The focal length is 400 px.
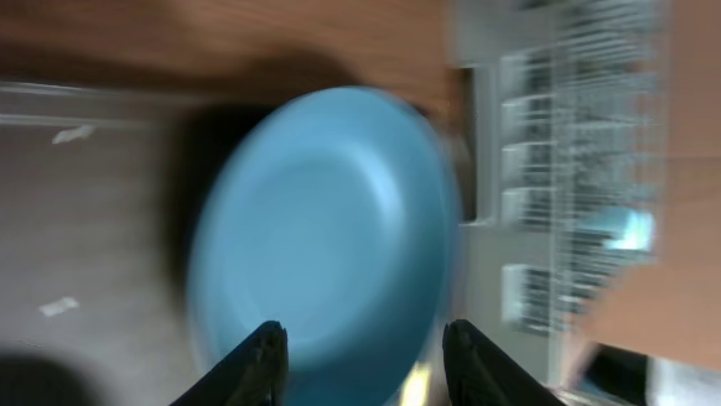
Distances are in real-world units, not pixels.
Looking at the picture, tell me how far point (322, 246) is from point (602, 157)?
0.60m

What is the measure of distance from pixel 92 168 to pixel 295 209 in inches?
4.42

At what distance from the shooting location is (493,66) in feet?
1.18

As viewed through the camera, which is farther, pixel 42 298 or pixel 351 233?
pixel 351 233

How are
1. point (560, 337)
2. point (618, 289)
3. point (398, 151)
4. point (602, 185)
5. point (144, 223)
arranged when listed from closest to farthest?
point (144, 223)
point (398, 151)
point (560, 337)
point (602, 185)
point (618, 289)

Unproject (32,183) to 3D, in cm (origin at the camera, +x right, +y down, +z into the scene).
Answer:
(-13.3, -0.8, 16.1)

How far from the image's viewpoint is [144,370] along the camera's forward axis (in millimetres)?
196

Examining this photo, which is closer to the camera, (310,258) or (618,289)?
(310,258)

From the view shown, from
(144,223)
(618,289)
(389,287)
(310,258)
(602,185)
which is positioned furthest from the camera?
(618,289)

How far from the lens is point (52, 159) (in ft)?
0.54

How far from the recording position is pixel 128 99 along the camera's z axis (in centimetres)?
18.0

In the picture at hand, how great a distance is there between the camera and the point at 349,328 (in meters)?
0.29

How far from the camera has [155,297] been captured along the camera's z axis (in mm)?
198

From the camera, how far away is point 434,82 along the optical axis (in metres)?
0.37

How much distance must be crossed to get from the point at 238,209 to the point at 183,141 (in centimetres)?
4.6

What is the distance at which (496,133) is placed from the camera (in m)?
0.36

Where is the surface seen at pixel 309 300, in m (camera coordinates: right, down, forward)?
(-0.034, 0.064, 0.268)

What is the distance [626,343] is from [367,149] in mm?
858

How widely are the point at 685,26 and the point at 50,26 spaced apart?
0.92 metres

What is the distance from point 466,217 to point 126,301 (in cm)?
29.6

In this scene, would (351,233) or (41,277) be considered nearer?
(41,277)

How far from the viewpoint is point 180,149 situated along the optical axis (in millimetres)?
203

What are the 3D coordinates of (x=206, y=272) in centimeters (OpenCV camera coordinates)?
(-8.1, 3.7, 21.2)
